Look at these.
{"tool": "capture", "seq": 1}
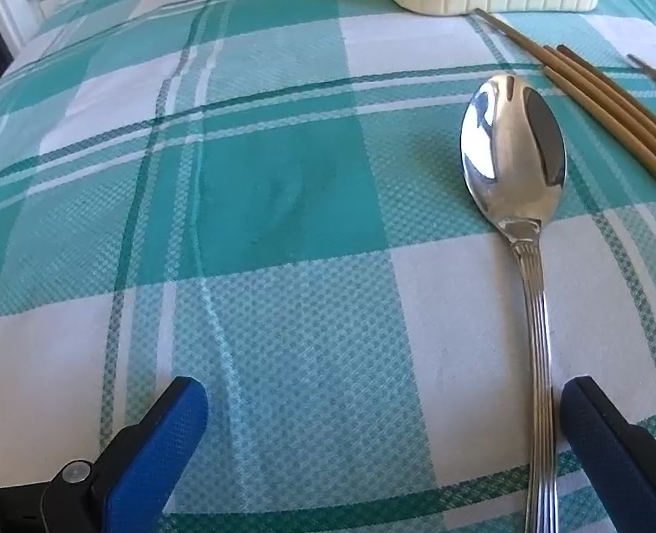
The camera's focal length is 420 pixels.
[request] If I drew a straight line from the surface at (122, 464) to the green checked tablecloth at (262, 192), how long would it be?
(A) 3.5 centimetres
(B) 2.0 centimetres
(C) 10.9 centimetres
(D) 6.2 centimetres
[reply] (C) 10.9 centimetres
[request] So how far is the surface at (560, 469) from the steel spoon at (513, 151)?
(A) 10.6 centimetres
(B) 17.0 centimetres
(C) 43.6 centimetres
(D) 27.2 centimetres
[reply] (A) 10.6 centimetres
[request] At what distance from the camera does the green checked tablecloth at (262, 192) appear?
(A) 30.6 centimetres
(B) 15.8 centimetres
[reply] (B) 15.8 centimetres
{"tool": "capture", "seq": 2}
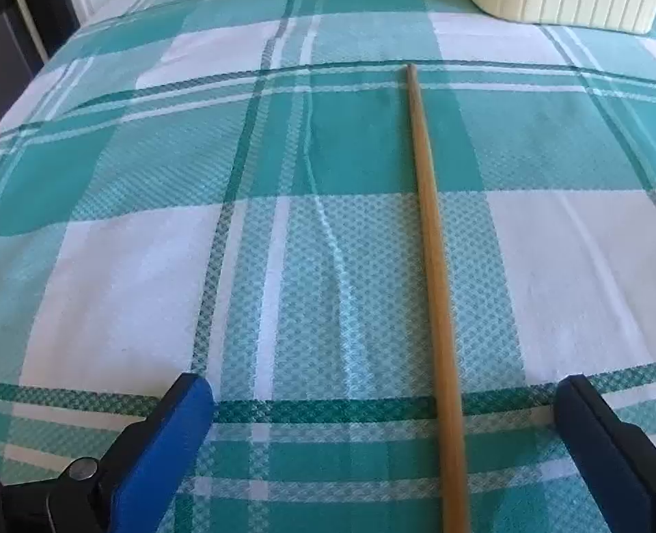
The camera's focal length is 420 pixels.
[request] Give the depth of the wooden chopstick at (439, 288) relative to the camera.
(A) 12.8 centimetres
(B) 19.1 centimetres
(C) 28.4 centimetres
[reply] (A) 12.8 centimetres
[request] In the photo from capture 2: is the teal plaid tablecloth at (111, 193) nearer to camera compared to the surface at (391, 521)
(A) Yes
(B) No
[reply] (B) No
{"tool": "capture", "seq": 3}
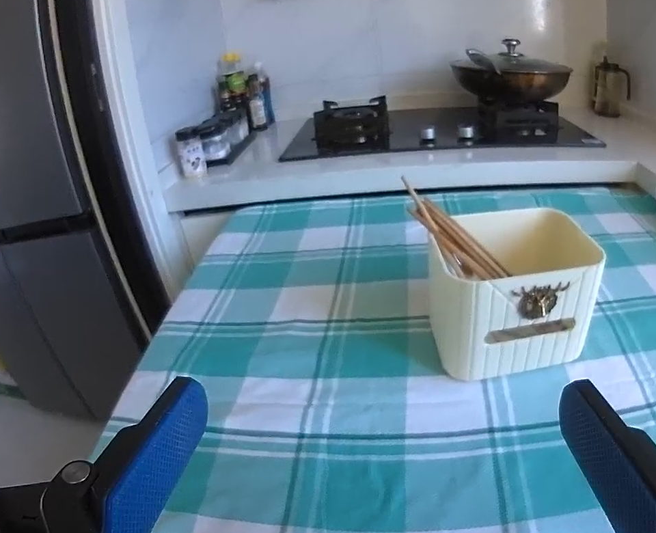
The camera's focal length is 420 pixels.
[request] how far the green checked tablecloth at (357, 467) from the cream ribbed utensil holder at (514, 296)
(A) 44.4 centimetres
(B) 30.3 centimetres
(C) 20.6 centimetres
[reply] (C) 20.6 centimetres
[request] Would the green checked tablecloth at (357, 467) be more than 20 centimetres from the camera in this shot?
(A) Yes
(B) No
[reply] (A) Yes
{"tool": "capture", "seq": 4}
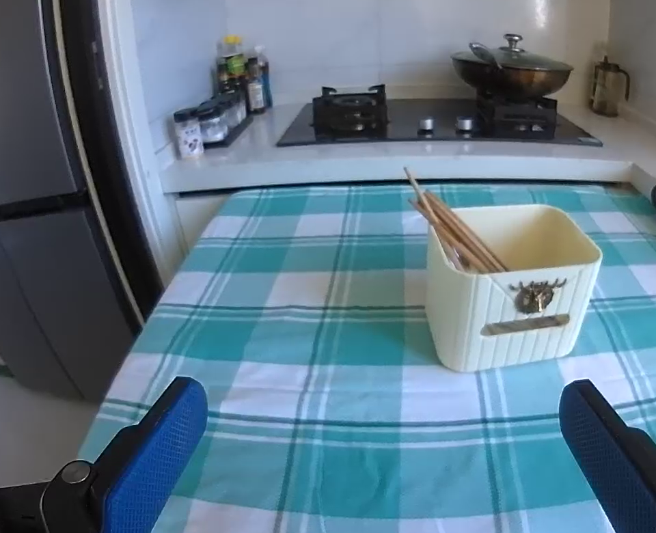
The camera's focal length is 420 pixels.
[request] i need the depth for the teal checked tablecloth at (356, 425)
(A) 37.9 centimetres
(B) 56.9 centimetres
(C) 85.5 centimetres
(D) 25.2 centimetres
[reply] (A) 37.9 centimetres
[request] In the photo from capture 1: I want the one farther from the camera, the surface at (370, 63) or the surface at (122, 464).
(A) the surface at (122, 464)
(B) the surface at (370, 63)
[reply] (B) the surface at (370, 63)
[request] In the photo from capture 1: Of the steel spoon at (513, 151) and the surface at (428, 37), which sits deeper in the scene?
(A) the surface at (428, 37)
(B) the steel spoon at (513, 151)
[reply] (A) the surface at (428, 37)
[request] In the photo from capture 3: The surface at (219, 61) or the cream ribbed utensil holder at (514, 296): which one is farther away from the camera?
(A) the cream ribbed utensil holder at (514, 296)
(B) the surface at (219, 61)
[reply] (B) the surface at (219, 61)
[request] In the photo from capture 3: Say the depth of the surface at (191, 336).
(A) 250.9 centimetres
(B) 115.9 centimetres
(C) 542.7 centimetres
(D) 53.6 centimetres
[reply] (D) 53.6 centimetres
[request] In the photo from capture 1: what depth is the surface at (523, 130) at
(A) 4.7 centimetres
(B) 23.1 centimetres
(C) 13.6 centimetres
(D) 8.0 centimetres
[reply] (C) 13.6 centimetres
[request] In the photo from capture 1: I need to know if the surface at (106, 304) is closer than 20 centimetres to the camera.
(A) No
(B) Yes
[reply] (B) Yes
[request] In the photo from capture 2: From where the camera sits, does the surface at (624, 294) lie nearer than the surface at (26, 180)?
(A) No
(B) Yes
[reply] (B) Yes
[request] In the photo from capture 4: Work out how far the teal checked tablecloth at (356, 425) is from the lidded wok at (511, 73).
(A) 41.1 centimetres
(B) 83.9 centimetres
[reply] (B) 83.9 centimetres
